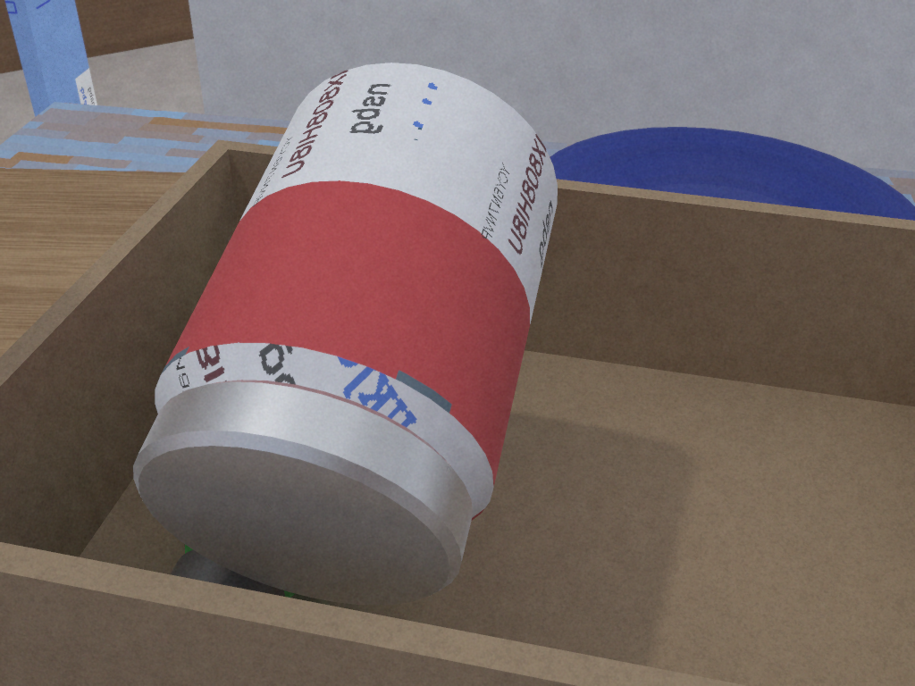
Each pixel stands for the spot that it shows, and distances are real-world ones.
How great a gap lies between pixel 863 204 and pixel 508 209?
0.30 meters

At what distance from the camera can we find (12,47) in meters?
2.90

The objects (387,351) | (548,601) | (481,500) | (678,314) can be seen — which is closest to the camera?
(387,351)

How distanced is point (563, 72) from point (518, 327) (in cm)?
59.4

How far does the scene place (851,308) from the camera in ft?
1.08

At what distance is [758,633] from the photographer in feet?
0.87

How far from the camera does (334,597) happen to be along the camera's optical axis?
0.21 meters

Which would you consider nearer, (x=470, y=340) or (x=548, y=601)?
(x=470, y=340)

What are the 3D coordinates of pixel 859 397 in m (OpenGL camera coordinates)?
(0.150, -0.021, -0.349)

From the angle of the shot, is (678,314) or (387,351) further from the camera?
(678,314)

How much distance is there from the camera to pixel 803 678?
0.25 metres

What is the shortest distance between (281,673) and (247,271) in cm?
8.1

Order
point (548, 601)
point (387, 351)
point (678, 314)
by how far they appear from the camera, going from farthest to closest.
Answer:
point (678, 314) → point (548, 601) → point (387, 351)

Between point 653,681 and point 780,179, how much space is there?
1.210ft

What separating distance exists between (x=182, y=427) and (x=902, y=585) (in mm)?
220

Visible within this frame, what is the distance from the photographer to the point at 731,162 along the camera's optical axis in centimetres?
49.3

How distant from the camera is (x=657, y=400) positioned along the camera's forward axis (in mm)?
346

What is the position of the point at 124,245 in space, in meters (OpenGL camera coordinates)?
(-0.102, 0.030, -0.287)

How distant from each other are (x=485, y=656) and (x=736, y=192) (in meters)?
0.36

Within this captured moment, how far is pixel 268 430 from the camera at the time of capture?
16.6 centimetres

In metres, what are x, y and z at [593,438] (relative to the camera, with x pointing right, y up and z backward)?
(0.048, -0.033, -0.328)

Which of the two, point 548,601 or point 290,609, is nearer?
point 290,609

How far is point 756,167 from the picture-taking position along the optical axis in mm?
489
